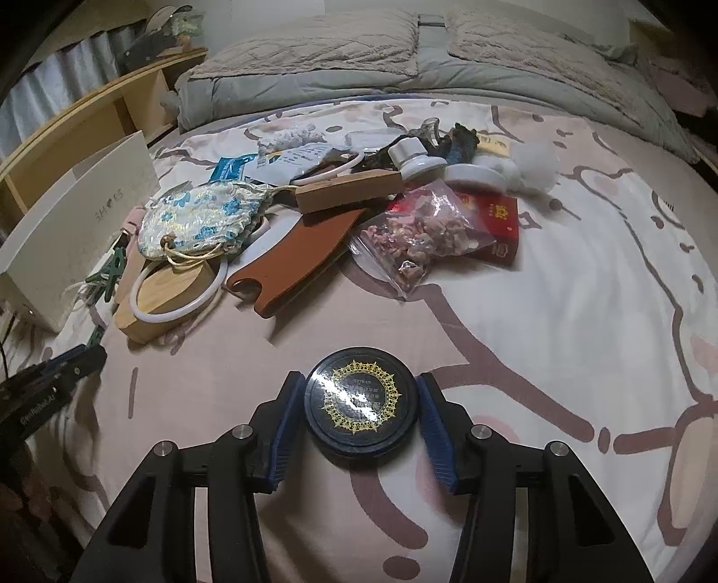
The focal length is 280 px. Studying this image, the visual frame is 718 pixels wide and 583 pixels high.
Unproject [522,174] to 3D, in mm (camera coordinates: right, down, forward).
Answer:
(135, -113, 183)

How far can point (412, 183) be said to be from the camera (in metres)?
0.186

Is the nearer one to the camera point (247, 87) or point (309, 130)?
point (309, 130)

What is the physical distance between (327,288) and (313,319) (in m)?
0.023

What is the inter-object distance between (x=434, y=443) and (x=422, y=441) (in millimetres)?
21

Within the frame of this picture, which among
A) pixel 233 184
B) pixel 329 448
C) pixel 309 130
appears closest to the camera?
pixel 329 448

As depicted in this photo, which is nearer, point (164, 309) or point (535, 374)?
point (535, 374)

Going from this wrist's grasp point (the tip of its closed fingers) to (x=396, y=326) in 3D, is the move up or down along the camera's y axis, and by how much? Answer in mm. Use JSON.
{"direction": "up", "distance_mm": 27}

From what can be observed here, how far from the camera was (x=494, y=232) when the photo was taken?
0.145 metres

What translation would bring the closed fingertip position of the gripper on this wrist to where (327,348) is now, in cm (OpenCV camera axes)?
(-1.8, -1.7, 0.8)

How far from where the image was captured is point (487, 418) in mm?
106

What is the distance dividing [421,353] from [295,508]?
0.093 metres

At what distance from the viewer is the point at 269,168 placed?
0.236 m

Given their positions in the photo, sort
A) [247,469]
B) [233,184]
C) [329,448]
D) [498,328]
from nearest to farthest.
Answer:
[247,469]
[329,448]
[498,328]
[233,184]

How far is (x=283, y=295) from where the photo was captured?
13.6 centimetres

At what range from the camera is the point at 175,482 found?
5.3cm

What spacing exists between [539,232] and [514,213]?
3.9 cm

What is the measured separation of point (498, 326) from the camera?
5.22 inches

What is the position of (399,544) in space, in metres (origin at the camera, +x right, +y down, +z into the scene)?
(0.015, 0.092, 0.078)

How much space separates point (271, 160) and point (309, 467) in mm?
298

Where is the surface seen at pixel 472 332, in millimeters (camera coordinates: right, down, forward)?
(57, 12, 133)

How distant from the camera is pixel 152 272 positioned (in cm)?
16.8

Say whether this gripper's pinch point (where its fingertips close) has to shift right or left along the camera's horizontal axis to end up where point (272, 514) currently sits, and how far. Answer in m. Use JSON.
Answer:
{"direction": "left", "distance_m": 0.039}

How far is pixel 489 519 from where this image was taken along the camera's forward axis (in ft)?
0.143

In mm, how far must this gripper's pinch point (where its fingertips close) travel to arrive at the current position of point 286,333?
50

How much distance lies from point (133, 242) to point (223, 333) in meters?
0.203

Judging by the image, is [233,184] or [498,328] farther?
[233,184]
